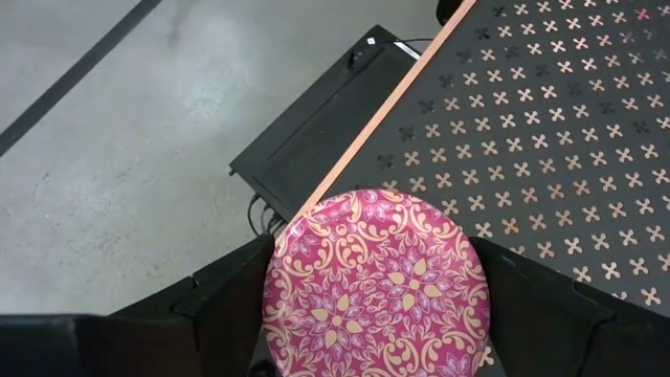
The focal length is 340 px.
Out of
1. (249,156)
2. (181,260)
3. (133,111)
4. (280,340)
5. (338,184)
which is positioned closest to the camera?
(280,340)

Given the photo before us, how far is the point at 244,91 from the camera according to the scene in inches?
49.30

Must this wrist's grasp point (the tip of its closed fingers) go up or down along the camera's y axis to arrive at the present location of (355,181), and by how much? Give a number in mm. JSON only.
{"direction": "up", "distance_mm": 23}

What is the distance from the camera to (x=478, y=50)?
0.158 m

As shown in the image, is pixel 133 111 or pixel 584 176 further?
pixel 133 111

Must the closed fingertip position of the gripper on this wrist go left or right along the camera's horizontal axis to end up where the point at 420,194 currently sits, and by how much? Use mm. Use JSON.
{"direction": "right", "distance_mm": 24}

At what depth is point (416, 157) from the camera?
14.4 cm

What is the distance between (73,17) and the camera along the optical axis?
135.2 cm

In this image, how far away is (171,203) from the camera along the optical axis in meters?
1.141

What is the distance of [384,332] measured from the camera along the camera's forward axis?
88 millimetres

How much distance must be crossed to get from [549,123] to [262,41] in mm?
1341

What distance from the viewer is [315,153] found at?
690 millimetres

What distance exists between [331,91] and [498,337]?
2.287ft

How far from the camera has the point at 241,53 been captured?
1.294 meters

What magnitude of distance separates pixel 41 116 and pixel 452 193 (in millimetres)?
1605

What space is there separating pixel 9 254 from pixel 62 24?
0.910 metres

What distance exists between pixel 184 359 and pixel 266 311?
0.036 meters

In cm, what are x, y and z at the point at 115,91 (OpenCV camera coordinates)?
(-83.5, -37.7, 126.0)

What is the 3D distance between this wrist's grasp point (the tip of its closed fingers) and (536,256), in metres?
0.073

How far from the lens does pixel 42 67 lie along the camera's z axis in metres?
1.291

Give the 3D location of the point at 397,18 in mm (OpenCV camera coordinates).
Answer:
(232, -680, 1320)

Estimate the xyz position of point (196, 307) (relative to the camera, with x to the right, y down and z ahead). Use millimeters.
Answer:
(-26, 21, 61)

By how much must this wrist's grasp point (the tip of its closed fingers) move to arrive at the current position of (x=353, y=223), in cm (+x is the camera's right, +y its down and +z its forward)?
(-0.6, -1.0, -1.7)

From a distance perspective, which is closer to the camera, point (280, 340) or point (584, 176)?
point (280, 340)

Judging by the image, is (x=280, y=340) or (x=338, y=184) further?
(x=338, y=184)

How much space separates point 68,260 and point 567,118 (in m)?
1.381

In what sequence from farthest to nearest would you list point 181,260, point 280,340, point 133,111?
point 133,111
point 181,260
point 280,340
